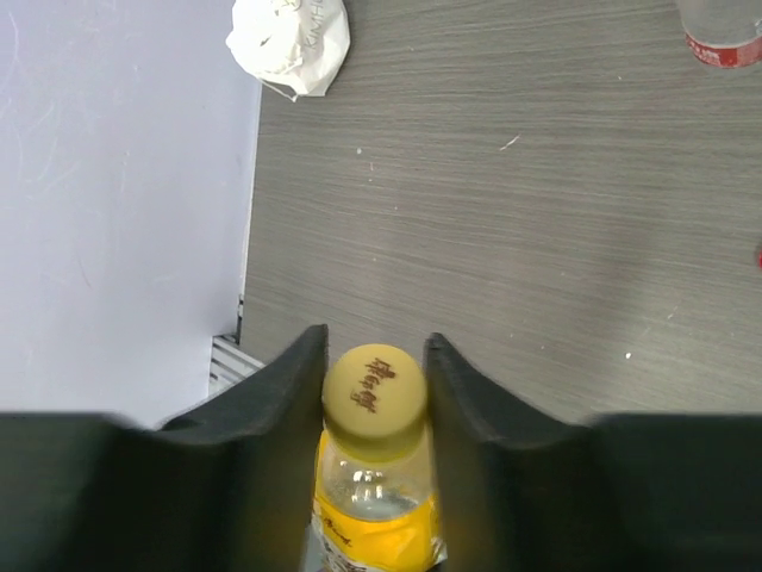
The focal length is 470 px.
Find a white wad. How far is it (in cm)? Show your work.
Pixel: (287, 42)
Endpoints: (231, 50), (347, 50)
Apparent size = 347 - 231 = 116 px
Physical size ≈ 14.6 cm
Depth = focal length · physical size / apparent size = 470 · 14.6 / 116 = 59.2 cm
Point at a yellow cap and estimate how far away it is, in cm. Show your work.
Pixel: (374, 387)
Endpoints: (374, 344), (374, 461)
Apparent size = 461 - 344 = 117 px
Physical size ≈ 3.1 cm
Depth = focal length · physical size / apparent size = 470 · 3.1 / 117 = 12.5 cm
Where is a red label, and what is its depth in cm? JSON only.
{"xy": [739, 56], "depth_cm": 31.1}
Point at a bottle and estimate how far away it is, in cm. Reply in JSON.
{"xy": [374, 515], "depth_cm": 14.1}
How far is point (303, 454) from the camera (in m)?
0.106
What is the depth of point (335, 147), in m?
0.636
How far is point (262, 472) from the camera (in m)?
0.072
